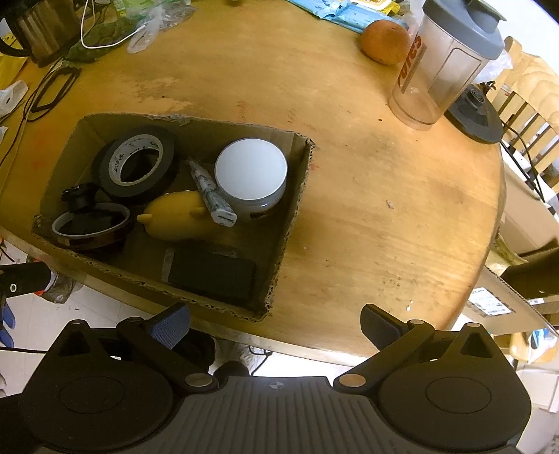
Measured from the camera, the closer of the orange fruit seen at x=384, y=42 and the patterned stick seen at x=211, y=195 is the patterned stick.
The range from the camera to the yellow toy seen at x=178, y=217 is 18.9 cm.
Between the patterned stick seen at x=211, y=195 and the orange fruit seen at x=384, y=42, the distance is 34.0 cm.
